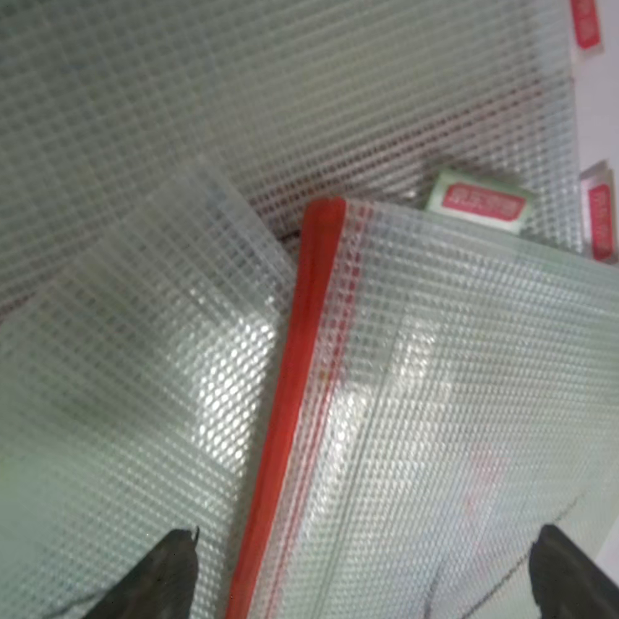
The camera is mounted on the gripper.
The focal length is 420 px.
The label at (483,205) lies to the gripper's right.
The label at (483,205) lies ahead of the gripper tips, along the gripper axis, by 2.3 inches.
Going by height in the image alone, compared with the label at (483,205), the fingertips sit lower.
